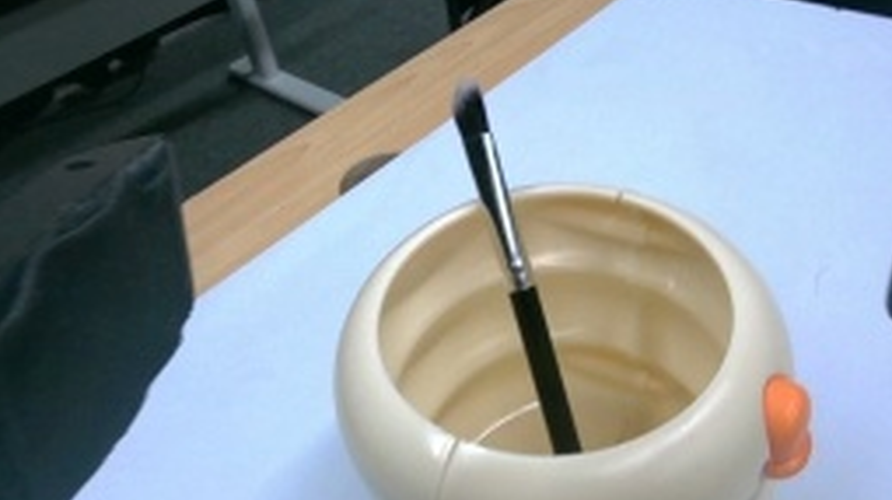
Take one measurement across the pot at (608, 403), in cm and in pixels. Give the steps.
Physical size: about 8.8 cm
Opposite edges: (337, 403), (760, 403)
Size in the image = 760 - 337 = 423 px
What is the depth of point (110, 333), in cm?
7.6
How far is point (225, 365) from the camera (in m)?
0.298
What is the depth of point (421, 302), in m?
0.207
